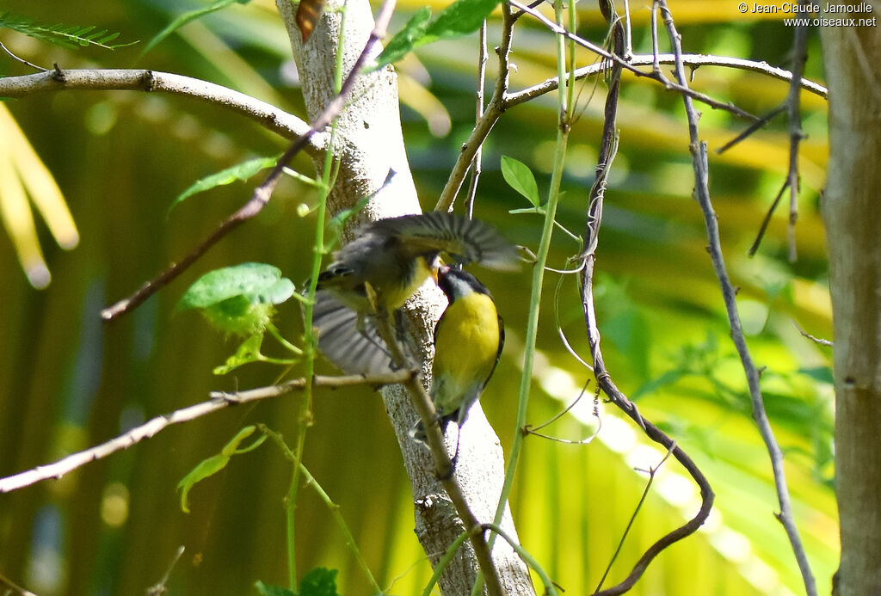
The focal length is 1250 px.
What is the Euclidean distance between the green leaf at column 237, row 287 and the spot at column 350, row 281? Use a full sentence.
The green leaf at column 237, row 287 and the spot at column 350, row 281 are 255 millimetres apart.
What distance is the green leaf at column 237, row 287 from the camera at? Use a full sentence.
Seen from the camera, the green leaf at column 237, row 287 lies at a depth of 550 millimetres.
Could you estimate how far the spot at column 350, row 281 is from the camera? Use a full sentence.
The estimated depth of the spot at column 350, row 281 from the camera is 803 millimetres.
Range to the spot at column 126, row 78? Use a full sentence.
The camera sees the spot at column 126, row 78 at a depth of 753 millimetres.
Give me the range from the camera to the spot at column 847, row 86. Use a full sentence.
Seen from the camera, the spot at column 847, row 86 lies at a depth of 566 millimetres.
